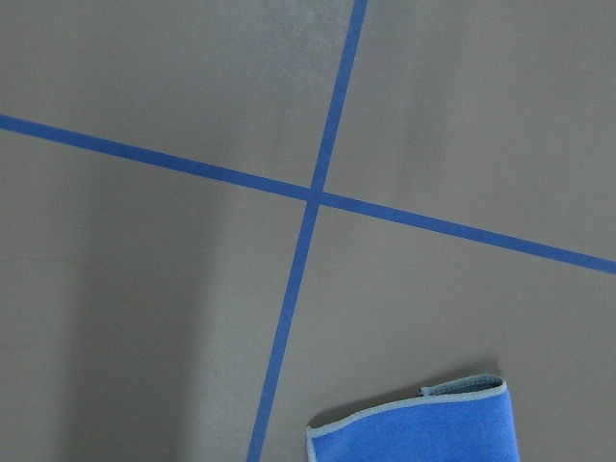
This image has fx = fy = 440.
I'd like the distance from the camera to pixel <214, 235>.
34.1cm or so.
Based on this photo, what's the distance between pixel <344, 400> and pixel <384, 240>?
Close to 13.2cm.
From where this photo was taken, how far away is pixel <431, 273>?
The depth is 35.7cm.
